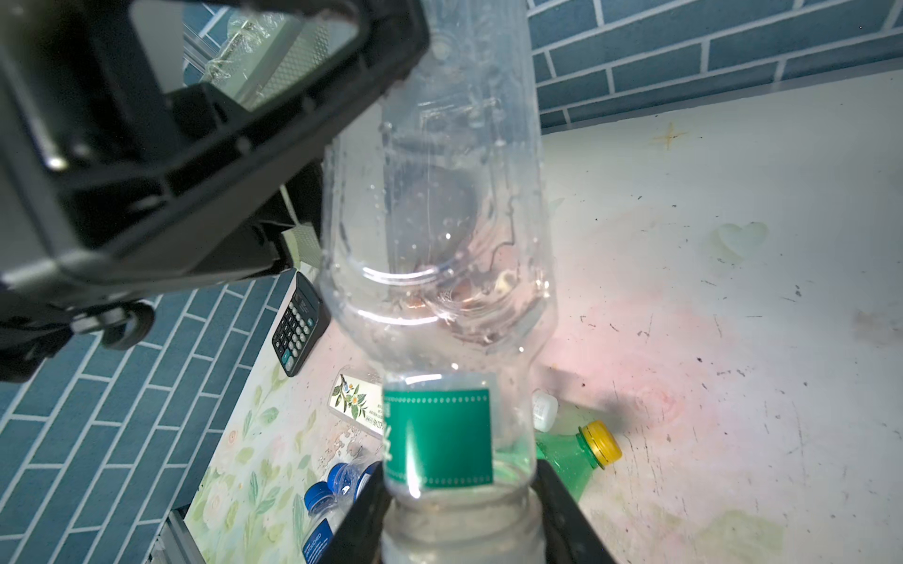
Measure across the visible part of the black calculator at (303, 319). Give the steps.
Physical size ≈ 14.3 cm
Edge pixels: (284, 372), (315, 290)
Size in the image = √((315 − 284)² + (372 − 290)²) = 88 px
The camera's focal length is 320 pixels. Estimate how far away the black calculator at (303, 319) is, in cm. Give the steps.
Distance from the camera = focal length × physical size / size in the image = 320 × 14.3 / 88 = 52.0 cm
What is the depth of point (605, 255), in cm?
34.2
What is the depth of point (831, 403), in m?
0.220
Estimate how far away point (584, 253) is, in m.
0.355
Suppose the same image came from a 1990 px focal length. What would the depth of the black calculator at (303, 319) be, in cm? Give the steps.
Distance from the camera = focal length × physical size / size in the image = 1990 × 14.3 / 88 = 323.4 cm
